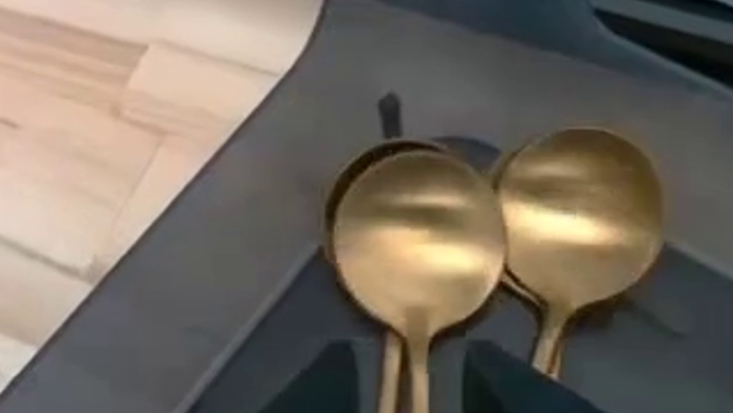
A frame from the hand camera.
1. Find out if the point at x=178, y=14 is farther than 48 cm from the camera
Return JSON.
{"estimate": false}
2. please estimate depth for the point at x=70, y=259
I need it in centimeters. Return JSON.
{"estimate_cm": 20.0}
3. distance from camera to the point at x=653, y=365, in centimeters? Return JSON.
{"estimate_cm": 17.3}
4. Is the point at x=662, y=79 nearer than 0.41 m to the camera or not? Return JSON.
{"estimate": true}
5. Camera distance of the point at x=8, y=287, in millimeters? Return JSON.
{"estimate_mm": 197}
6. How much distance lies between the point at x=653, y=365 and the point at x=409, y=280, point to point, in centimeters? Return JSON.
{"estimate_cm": 6.0}
